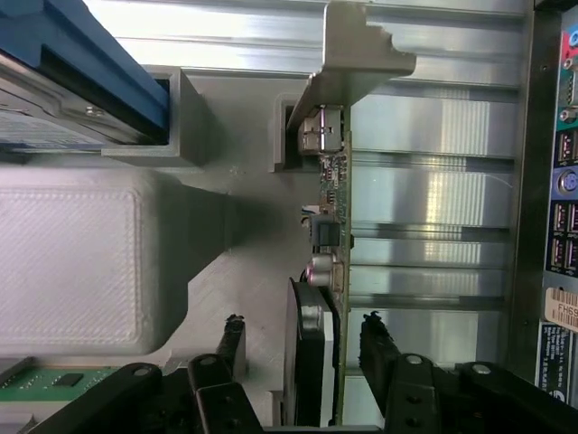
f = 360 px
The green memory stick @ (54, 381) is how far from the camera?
That's 0.177 m.
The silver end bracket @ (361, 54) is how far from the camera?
That's 0.070 m.
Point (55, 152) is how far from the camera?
That's 0.180 m.
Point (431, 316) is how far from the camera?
That's 0.202 m.
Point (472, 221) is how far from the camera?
That's 0.201 m.
